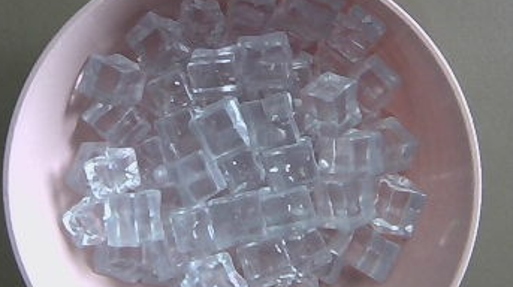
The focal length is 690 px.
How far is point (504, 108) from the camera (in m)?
0.385
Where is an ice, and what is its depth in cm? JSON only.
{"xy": [400, 201], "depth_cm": 33.3}
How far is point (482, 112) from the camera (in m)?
0.386
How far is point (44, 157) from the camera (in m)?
0.323
